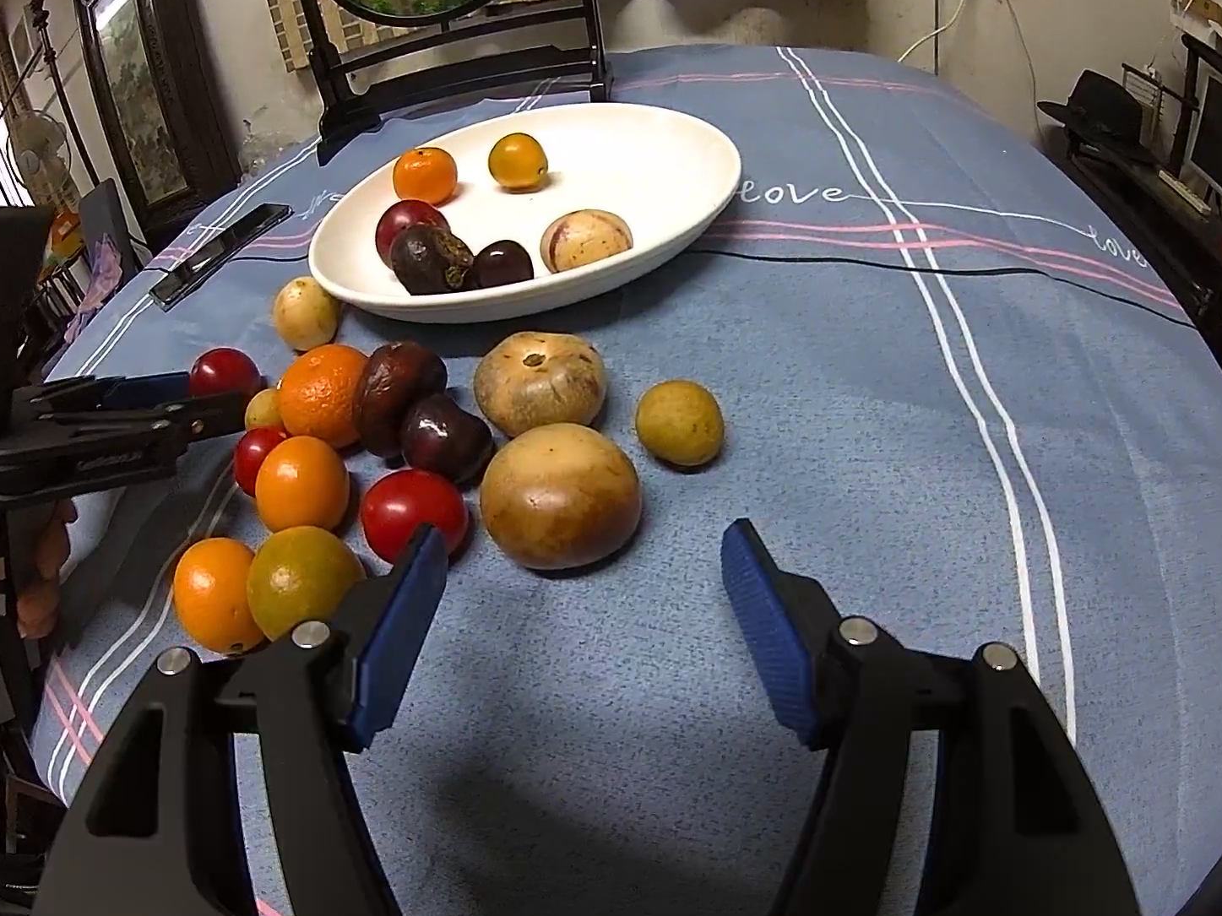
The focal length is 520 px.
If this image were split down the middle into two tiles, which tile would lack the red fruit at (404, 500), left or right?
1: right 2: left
1
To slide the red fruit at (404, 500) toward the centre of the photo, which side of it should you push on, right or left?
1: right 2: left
2
